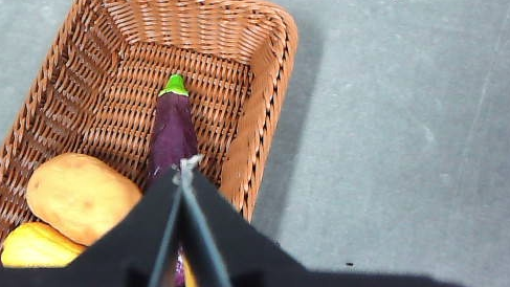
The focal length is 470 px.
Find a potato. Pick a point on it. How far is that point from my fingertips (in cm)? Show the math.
Where the fingertips would meet: at (188, 176), depth ≈ 13.4 cm
Potato: at (82, 197), depth ≈ 32.6 cm
Forward = object depth − fingertip depth = 32.6 − 13.4 = 19.2 cm
Right of the fingertips ≈ -7.3 cm
Down from the fingertips ≈ 5.1 cm
Straight-line distance = √(forward² + right² + down²) = √(19.2² + (-7.3)² + 5.1²) = 21.2 cm
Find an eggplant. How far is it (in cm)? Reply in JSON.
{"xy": [173, 130], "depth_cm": 36.5}
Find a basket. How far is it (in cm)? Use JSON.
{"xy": [264, 45], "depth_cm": 39.2}
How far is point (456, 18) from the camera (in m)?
0.425
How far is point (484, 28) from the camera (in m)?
0.417
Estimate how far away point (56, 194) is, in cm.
32.9
